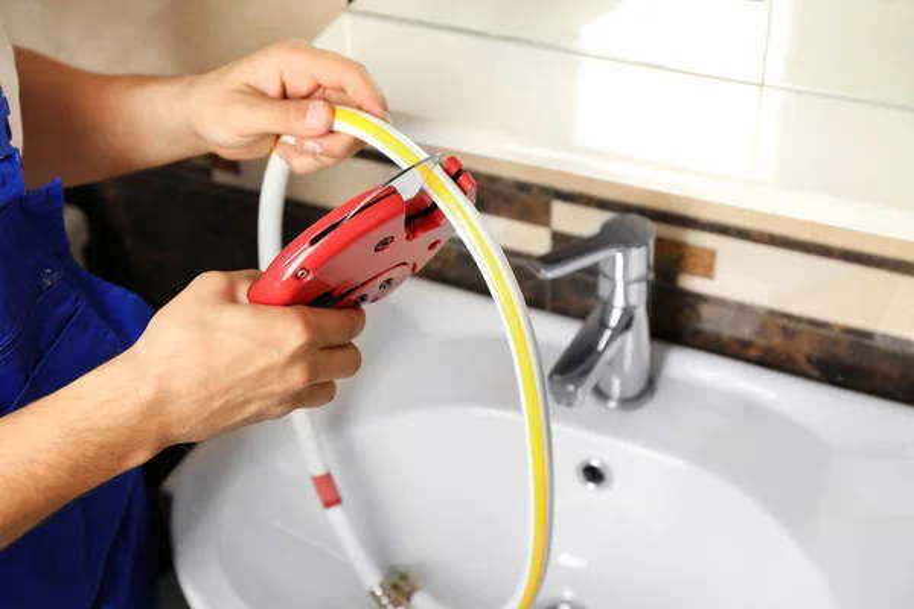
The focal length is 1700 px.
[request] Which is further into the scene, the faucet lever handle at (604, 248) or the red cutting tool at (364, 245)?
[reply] I think the faucet lever handle.
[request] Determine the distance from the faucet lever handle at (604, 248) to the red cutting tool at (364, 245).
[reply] approx 195mm
